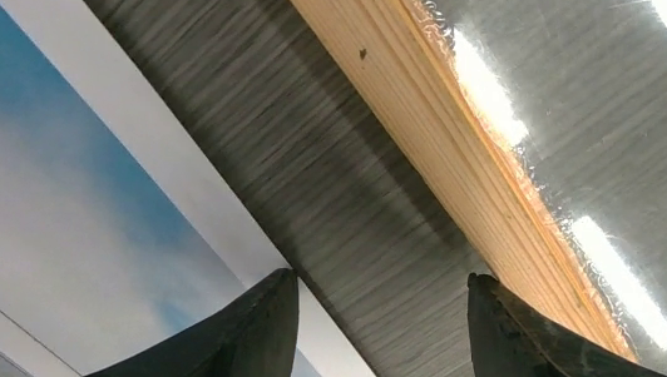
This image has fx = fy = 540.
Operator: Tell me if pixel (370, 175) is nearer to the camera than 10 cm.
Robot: No
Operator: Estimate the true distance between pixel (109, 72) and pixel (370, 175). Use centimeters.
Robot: approx 6 cm
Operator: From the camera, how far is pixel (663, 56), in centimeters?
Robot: I'd say 12 cm.
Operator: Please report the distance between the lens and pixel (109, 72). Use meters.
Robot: 0.12 m or so.
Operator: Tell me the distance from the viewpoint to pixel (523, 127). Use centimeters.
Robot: 13 cm, roughly.
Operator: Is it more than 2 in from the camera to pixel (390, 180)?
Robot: Yes
